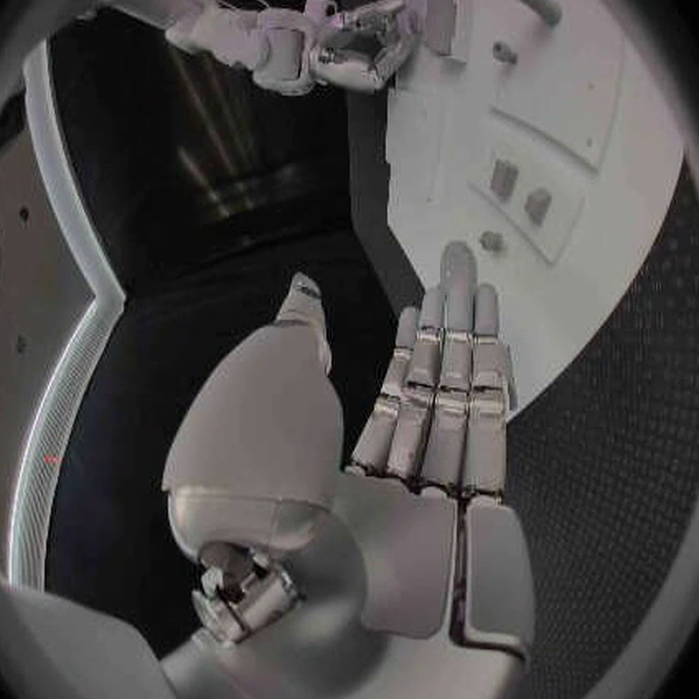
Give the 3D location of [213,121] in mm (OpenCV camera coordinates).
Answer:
(-627, -865, 717)

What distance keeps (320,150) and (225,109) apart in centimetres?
51.8

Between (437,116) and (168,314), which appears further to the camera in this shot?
(168,314)

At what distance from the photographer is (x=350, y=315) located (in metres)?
1.080

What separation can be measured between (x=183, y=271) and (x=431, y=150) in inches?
65.14

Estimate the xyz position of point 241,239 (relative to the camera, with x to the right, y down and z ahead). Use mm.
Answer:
(-691, -569, 1272)

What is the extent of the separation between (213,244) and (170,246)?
31.1 cm

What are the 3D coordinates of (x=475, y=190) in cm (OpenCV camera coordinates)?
(13.7, -13.5, 19.6)

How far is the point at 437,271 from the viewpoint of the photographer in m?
0.306

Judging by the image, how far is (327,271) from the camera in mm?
1243

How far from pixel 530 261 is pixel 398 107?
0.298m

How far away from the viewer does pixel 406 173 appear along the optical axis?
1.068ft

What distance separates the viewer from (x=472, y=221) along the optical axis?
214mm

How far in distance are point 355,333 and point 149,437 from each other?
1.054 m

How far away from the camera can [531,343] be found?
16.2 cm

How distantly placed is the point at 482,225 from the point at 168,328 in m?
1.483

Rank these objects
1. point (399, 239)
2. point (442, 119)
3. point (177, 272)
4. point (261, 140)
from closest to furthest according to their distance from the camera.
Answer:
point (442, 119), point (399, 239), point (261, 140), point (177, 272)

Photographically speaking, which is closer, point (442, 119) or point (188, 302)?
point (442, 119)

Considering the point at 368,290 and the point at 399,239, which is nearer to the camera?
the point at 399,239

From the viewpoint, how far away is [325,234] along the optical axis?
140.4 centimetres

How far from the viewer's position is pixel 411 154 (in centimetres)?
29.5

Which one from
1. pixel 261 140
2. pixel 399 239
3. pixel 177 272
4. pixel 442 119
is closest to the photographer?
pixel 442 119

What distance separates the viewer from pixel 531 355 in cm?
16.4
